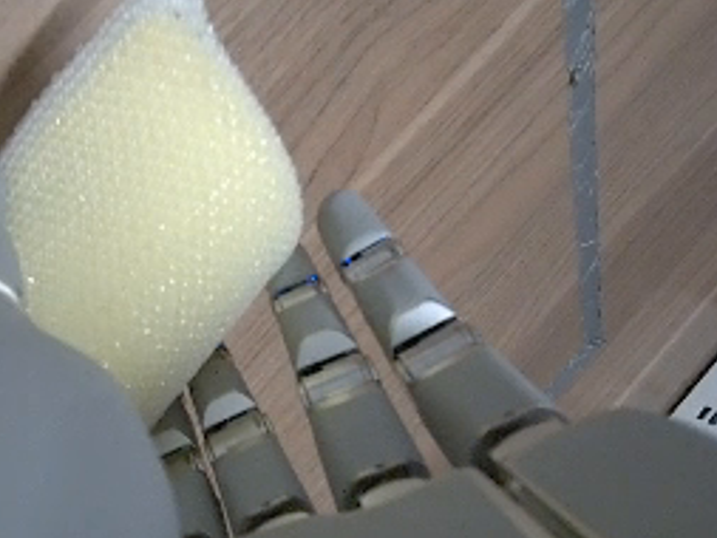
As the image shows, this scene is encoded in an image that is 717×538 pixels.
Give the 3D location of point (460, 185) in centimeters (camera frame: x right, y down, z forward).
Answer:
(3.9, -3.1, 30.4)

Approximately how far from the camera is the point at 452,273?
324mm

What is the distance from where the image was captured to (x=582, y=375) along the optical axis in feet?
1.578

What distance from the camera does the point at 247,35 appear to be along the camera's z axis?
20.0 cm

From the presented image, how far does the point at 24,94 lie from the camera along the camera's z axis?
0.152 m

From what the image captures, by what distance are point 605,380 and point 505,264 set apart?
202mm

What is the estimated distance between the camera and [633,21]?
355 millimetres

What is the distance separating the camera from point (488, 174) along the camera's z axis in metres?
0.316

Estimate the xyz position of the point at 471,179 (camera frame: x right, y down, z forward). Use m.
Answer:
(0.043, -0.033, 0.308)

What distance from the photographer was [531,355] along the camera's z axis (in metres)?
0.415

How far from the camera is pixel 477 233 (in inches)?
12.89

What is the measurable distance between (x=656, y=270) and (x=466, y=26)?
0.929 ft

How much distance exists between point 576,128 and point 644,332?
8.85 inches

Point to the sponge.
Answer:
(154,188)
